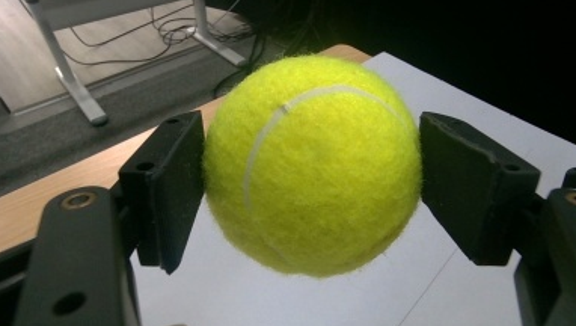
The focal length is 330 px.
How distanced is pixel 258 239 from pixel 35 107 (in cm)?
183.2

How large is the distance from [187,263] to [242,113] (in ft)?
0.925

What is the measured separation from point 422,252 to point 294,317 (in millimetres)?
153

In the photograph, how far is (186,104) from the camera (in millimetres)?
1568

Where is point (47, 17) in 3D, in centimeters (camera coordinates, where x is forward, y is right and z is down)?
(139.0, -102.8, -62.2)

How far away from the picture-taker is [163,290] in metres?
0.298

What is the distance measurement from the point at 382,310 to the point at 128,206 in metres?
0.287

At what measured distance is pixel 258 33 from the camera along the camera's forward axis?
79.78 inches

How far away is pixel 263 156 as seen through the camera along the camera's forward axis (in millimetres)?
69

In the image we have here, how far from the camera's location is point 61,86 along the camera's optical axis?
5.278ft

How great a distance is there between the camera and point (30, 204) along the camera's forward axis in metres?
0.375

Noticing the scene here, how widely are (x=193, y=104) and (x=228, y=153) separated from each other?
1.584 meters

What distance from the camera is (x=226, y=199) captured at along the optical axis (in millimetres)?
78

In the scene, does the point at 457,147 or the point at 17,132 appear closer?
the point at 457,147

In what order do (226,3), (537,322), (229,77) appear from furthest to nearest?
(226,3), (229,77), (537,322)

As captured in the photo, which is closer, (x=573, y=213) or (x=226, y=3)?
(x=573, y=213)

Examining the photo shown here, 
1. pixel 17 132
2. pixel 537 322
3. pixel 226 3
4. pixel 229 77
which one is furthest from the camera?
pixel 226 3

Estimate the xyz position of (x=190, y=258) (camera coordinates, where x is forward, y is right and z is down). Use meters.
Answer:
(0.321, -0.096, 0.094)

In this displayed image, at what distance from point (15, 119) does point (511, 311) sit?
1814 mm

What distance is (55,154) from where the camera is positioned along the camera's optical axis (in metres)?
1.297

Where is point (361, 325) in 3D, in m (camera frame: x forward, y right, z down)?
(0.289, 0.065, 0.144)

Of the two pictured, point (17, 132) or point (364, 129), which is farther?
point (17, 132)

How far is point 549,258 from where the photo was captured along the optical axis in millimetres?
65
